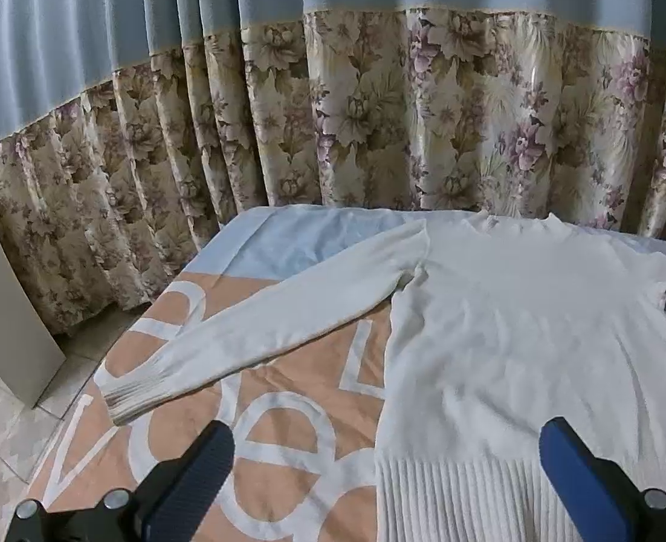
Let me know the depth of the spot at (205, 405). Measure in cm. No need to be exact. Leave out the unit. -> 36
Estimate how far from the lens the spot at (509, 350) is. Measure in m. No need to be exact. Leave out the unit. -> 0.36
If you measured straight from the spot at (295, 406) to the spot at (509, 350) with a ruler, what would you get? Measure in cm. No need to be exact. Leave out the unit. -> 23
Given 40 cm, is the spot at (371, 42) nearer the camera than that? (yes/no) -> No.
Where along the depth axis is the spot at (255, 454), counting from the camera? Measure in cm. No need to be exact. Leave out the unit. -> 30
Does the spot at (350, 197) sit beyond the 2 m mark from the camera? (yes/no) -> No.
